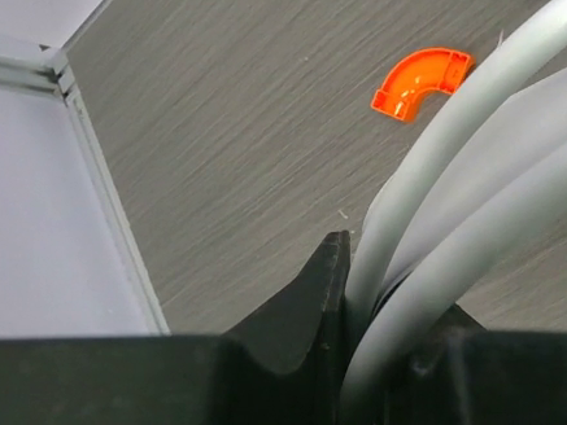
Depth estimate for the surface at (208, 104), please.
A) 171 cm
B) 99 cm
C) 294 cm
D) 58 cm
D
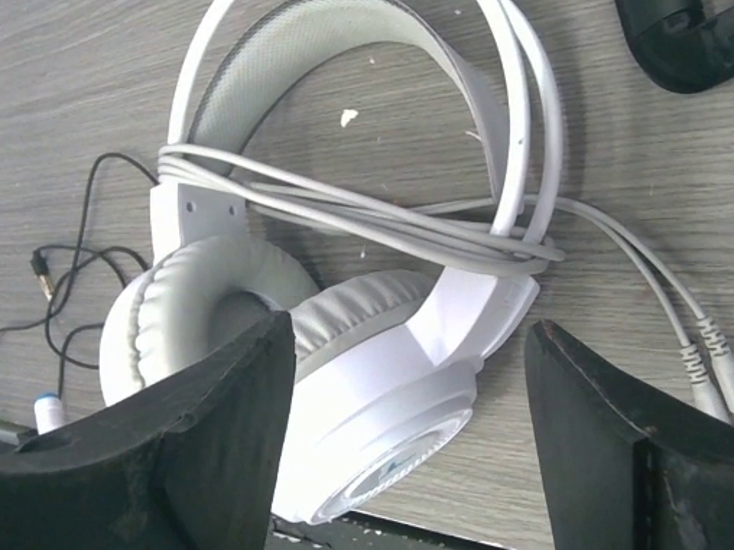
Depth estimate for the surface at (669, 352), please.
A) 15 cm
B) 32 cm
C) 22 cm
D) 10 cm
C
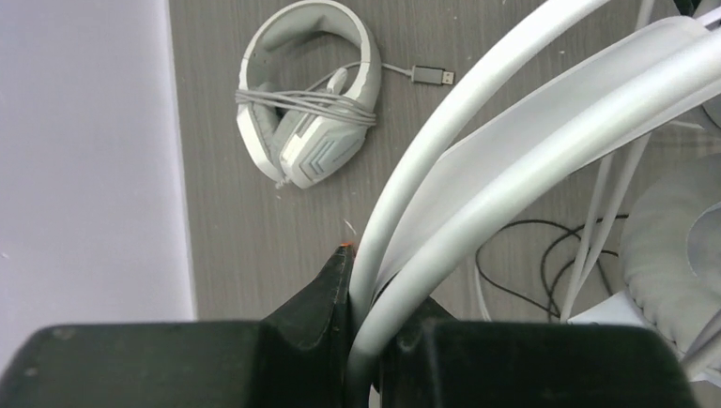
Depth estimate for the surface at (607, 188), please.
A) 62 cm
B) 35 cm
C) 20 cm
B
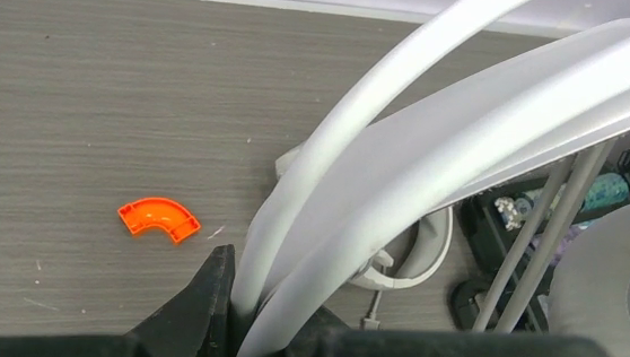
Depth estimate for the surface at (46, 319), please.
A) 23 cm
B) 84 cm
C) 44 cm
C
